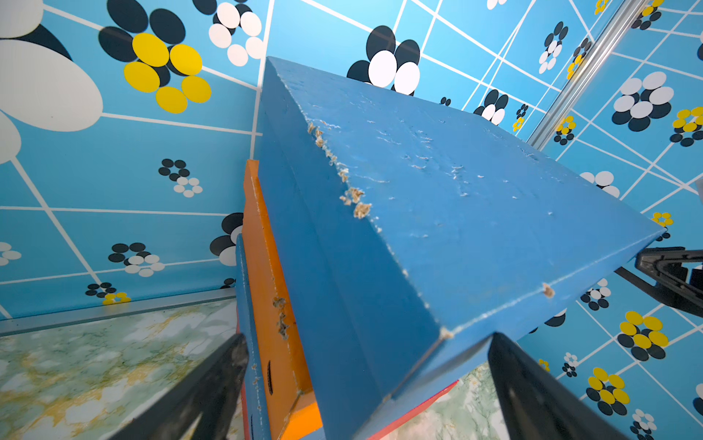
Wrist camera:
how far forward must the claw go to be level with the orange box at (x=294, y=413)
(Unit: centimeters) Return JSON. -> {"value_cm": 2.3}
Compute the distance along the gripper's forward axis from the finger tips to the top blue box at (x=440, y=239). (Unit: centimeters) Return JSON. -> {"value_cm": 2.9}
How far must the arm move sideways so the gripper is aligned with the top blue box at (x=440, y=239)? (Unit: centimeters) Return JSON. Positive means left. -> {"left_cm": -3.4}
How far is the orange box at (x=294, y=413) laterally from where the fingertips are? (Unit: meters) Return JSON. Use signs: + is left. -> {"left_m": 0.045}
